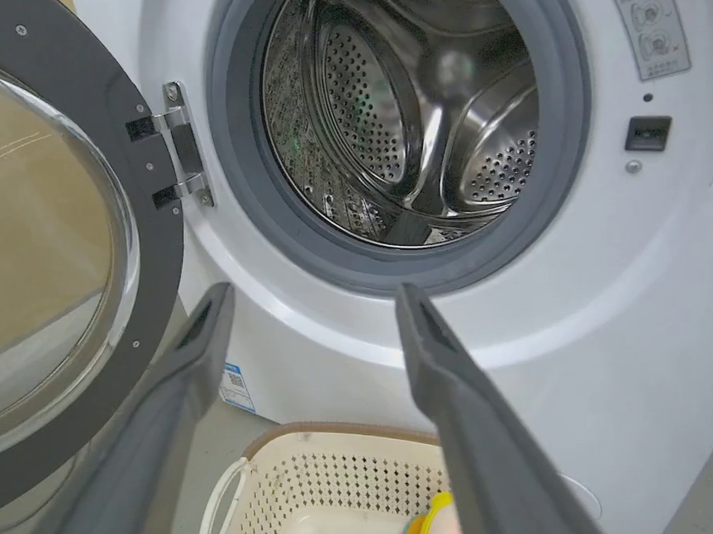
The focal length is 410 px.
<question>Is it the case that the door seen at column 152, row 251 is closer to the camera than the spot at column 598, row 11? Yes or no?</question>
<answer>No</answer>
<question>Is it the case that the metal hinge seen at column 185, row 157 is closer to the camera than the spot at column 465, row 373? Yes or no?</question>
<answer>No</answer>
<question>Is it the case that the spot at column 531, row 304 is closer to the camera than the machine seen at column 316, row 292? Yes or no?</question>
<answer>Yes</answer>
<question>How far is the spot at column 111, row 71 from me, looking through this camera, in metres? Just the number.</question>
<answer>0.348</answer>
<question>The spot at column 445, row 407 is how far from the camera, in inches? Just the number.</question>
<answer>3.2</answer>
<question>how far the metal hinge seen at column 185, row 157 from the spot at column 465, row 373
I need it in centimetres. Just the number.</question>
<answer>43.7</answer>
